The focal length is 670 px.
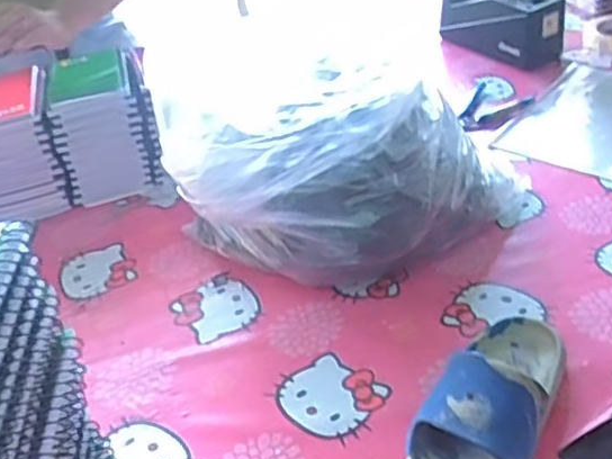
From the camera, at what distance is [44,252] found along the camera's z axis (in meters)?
0.780

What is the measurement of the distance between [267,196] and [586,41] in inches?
27.46

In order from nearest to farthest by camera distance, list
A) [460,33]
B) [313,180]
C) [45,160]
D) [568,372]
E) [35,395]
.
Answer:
[35,395], [568,372], [313,180], [45,160], [460,33]

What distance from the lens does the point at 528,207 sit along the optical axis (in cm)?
69.7

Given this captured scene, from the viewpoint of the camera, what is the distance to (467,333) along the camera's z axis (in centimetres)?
57.1

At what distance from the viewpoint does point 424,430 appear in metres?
0.475

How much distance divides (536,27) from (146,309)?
26.18 inches

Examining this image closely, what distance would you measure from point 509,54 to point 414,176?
19.51 inches

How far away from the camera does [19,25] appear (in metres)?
0.955

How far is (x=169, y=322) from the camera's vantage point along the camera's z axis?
25.49 inches

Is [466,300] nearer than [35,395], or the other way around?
[35,395]

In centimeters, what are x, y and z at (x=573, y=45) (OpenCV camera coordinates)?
(41.9, -28.9, 100.5)

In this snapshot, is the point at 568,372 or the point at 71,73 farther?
the point at 71,73

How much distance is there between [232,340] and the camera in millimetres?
617

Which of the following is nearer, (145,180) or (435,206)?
(435,206)

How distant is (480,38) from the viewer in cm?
102.2

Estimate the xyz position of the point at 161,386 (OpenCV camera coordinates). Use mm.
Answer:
(-120, 132, 585)

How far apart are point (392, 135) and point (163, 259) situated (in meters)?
0.289

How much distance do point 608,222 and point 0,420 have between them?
587 millimetres

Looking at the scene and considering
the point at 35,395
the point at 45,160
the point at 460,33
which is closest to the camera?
the point at 35,395

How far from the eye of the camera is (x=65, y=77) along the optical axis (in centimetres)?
82.4

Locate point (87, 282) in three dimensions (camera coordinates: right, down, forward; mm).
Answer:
(-221, 54, 717)

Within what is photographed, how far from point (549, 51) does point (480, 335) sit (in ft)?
1.922
